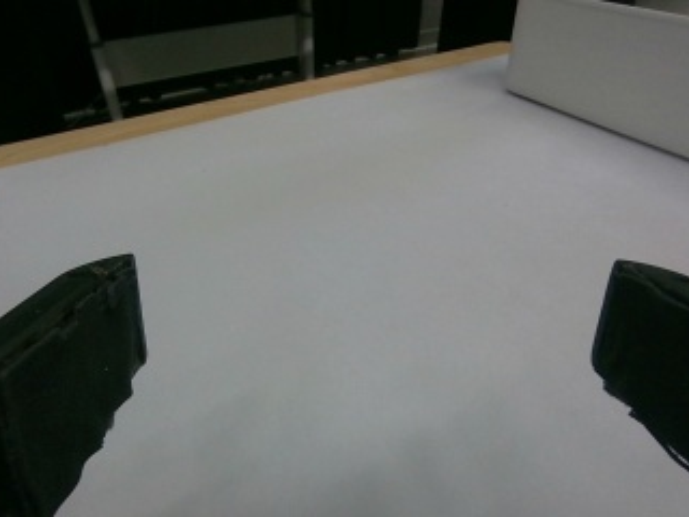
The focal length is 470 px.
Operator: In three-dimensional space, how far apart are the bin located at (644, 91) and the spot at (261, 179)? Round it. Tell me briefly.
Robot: I get 30 cm.
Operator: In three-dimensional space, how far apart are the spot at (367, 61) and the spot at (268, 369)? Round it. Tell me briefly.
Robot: I get 252 cm.
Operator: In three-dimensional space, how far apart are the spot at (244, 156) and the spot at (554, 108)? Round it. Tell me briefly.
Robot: I get 29 cm.
